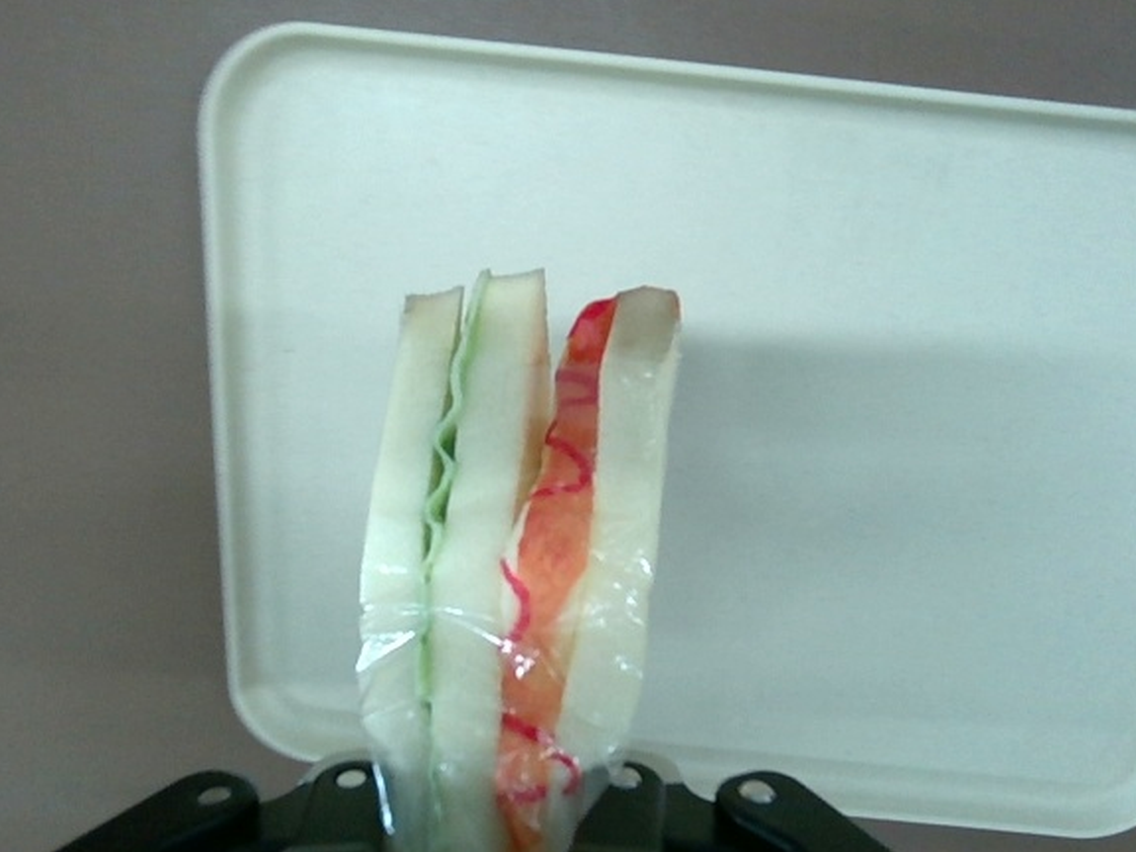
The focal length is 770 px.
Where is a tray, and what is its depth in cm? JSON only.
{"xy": [917, 380], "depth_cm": 26.3}
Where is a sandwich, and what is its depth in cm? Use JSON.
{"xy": [520, 580], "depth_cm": 11.0}
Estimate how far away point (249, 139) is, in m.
0.242
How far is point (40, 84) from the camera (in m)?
0.244
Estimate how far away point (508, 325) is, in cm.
12.4
